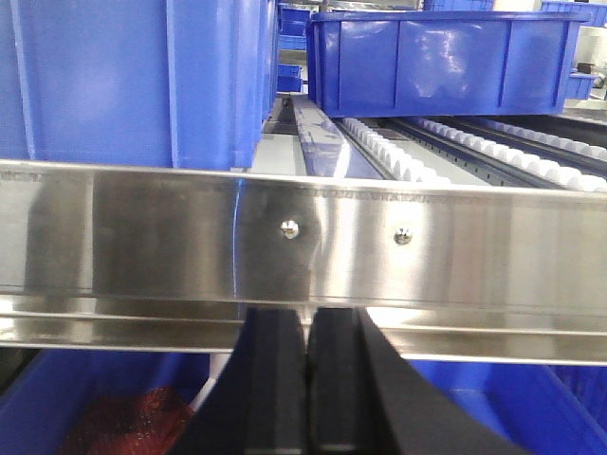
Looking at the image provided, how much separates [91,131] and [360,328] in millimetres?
200

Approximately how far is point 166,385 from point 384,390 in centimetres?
92.5

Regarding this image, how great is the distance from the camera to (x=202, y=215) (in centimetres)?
23.5

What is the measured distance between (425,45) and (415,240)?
677mm

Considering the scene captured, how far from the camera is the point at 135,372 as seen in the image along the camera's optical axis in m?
0.872

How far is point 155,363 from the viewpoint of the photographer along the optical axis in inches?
35.49

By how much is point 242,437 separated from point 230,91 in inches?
8.14

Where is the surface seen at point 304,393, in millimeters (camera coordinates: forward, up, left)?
(80, -31, 0)

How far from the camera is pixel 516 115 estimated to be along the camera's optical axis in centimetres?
89.6

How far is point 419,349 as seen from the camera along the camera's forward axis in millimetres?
270

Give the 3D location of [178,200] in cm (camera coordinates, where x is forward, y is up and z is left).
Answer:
(23.3, 0.6, 6.2)

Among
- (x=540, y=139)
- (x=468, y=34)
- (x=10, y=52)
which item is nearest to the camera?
(x=10, y=52)

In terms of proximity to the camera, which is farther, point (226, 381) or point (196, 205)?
point (196, 205)

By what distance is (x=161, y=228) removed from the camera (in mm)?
236

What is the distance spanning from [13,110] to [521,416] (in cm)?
90.8

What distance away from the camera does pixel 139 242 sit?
0.777ft

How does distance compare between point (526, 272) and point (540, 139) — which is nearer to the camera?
point (526, 272)

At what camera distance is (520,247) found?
0.814 feet

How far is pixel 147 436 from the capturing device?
0.784m

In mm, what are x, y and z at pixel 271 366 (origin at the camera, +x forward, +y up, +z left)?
(85, -28, 6)

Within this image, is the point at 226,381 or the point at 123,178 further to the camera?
the point at 123,178

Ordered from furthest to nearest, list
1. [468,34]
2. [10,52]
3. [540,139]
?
1. [468,34]
2. [540,139]
3. [10,52]

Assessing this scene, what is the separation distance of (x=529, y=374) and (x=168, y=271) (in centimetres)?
79.0
